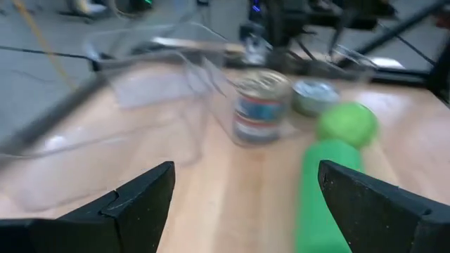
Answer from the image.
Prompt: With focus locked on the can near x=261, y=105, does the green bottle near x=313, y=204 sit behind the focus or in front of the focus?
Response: in front of the focus

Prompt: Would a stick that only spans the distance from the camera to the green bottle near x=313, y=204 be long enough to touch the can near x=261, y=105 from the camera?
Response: no

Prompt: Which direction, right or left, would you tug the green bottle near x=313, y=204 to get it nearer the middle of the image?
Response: left

